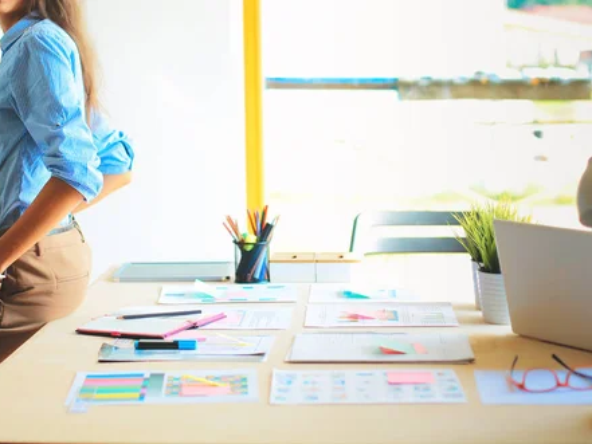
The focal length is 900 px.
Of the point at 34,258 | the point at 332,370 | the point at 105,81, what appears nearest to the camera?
the point at 332,370

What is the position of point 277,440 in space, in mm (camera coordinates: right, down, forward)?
(-26, 301, 1231)

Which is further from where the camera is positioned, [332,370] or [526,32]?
[526,32]

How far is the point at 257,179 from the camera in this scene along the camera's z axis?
3.93m

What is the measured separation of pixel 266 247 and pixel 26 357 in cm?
90

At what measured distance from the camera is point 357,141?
3909 mm

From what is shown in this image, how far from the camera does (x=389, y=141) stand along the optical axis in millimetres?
3897

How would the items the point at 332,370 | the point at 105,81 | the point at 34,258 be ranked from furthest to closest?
the point at 105,81 → the point at 34,258 → the point at 332,370

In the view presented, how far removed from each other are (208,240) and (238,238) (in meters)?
1.38

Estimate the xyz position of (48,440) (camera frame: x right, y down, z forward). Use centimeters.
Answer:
(-34, 30, 125)

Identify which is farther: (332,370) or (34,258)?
(34,258)

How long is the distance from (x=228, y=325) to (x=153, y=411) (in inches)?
21.3

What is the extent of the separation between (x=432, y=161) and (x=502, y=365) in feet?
7.88

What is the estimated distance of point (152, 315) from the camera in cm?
197

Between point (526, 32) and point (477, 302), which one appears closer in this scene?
point (477, 302)

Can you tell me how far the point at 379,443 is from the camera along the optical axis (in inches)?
48.0

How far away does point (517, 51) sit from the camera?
151 inches

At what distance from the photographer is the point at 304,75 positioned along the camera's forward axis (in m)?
3.89

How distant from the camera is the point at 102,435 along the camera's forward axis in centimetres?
127

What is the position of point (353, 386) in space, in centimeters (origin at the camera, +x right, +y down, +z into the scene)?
(9, 27, 144)

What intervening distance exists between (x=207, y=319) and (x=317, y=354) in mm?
371

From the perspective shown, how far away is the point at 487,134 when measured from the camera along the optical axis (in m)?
3.87

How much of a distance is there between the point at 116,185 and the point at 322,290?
0.65m
